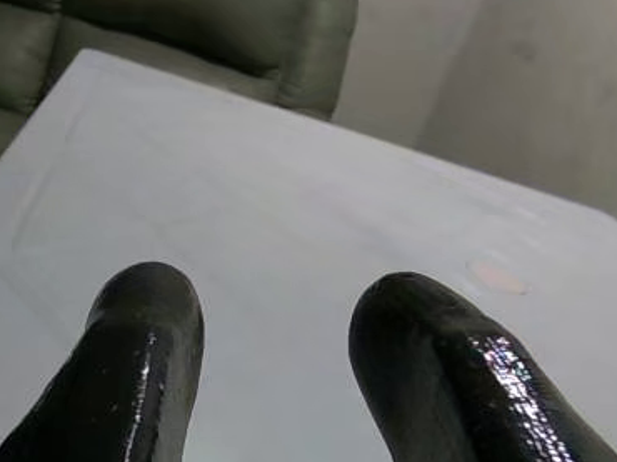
<question>Which is at less depth: the point at (224, 247) or the point at (377, 356)?</question>
<answer>the point at (377, 356)</answer>
<question>Estimate how far the point at (47, 164) lies from the point at (407, 304) in the physical scene. Measure in centimetres. A rough figure will do.</question>
<answer>39 cm</answer>
<question>Along the viewing direction, how far away is the point at (407, 304)? Measure in centimetres. A rough figure will do.</question>
<answer>9 cm</answer>
